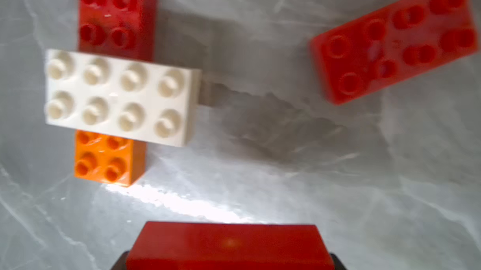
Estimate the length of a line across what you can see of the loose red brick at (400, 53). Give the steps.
True size ≈ 3.1 cm
Edge pixels: (382, 8), (410, 78)
Size in the image = √((410 - 382)² + (78 - 8)²) = 75 px
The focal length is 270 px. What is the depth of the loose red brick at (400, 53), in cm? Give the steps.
Depth = focal length · true size / size in the image = 270 · 3.1 / 75 = 11.2 cm
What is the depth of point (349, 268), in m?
0.16
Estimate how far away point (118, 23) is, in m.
0.13
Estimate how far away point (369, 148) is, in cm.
14.4
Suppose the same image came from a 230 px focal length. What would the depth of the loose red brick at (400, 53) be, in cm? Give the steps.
Depth = focal length · true size / size in the image = 230 · 3.1 / 75 = 9.5 cm
